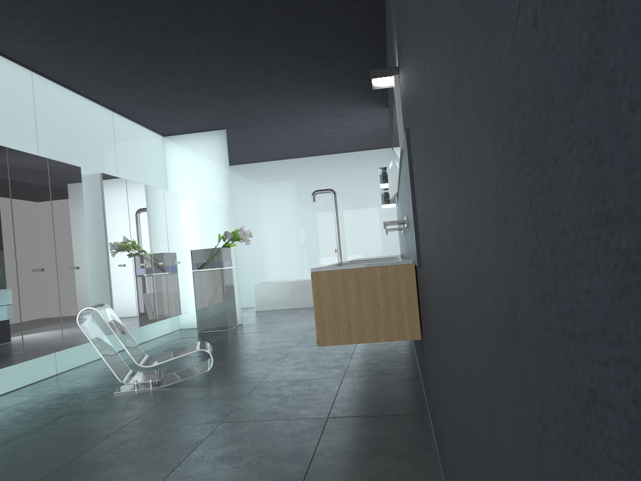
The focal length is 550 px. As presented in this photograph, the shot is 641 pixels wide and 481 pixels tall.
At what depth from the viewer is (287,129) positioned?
11178mm

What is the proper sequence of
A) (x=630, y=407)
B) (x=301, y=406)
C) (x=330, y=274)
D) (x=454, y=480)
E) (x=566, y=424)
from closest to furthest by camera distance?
1. (x=630, y=407)
2. (x=566, y=424)
3. (x=454, y=480)
4. (x=330, y=274)
5. (x=301, y=406)

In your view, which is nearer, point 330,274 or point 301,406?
point 330,274

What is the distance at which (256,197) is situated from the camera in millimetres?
14521

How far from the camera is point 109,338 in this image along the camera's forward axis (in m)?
8.15

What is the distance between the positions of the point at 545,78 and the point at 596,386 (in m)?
0.28

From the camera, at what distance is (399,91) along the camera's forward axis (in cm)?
392

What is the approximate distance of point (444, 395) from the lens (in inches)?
88.4

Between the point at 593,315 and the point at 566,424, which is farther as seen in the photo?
the point at 566,424

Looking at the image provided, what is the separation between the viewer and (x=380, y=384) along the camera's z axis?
4.88m

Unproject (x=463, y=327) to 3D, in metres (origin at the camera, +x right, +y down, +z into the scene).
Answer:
(0.35, 0.18, 1.35)

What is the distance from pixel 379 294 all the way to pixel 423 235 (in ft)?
4.12

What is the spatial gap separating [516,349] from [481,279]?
261 millimetres

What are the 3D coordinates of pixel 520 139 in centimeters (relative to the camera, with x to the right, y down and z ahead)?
(23, -13, 63)

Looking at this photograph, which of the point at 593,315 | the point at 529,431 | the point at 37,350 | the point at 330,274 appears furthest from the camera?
the point at 37,350

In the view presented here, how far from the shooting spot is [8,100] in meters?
6.41

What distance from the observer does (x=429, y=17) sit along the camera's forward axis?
1.49 m

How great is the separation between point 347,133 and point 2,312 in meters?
8.17

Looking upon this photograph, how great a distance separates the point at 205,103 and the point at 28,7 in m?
3.70

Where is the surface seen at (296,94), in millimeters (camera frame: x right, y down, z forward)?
(-385, -2528, 8866)

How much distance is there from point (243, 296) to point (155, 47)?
8.79m

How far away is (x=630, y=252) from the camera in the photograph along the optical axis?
0.36 meters

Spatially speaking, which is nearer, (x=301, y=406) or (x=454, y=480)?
(x=454, y=480)
